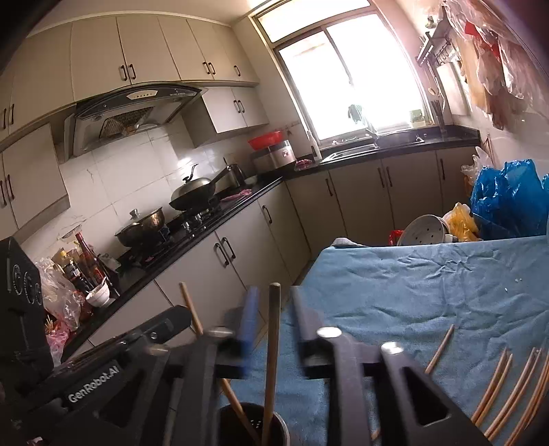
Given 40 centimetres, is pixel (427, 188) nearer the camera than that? No.
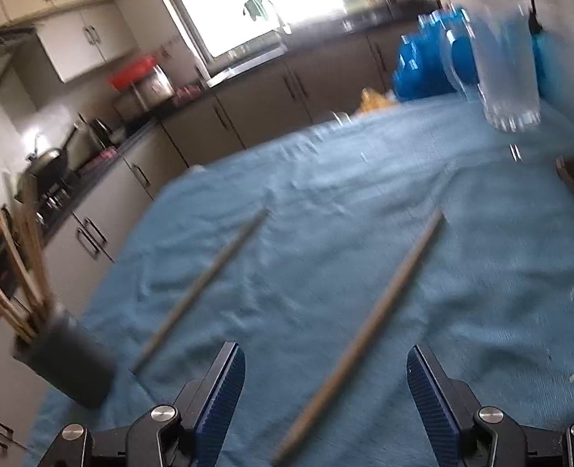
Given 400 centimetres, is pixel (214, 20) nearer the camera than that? Yes.
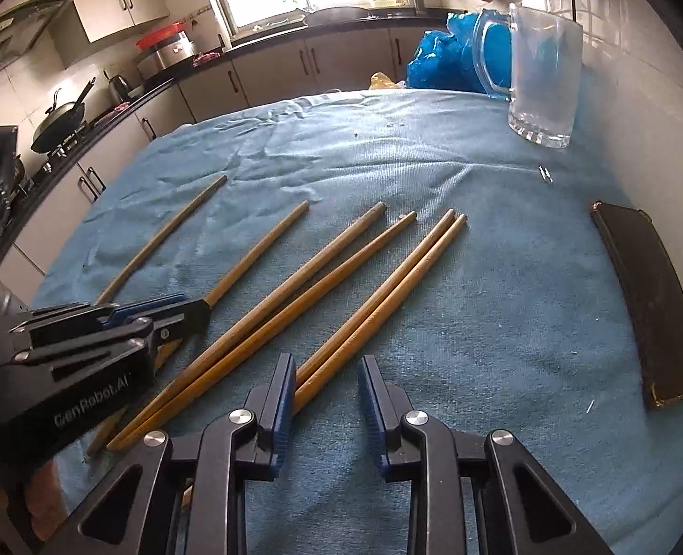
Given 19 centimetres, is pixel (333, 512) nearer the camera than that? Yes.
